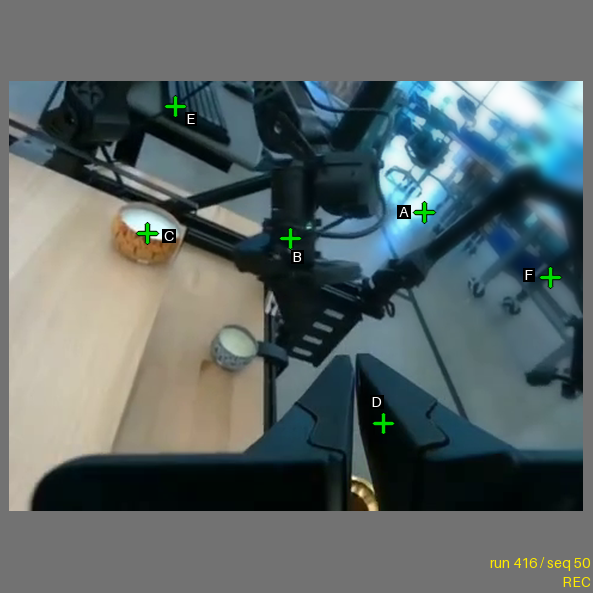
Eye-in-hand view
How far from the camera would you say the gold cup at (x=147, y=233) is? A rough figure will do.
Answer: 37 cm
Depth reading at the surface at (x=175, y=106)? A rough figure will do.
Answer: 86 cm
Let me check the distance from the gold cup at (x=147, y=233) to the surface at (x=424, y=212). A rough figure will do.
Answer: 498 cm
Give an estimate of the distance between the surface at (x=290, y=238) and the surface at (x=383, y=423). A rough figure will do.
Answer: 38 cm
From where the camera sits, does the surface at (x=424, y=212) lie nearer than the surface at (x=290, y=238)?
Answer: no
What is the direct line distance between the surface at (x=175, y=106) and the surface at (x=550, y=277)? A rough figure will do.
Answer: 391 cm
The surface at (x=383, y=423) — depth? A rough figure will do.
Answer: 8 cm
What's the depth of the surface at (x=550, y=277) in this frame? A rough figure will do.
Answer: 364 cm
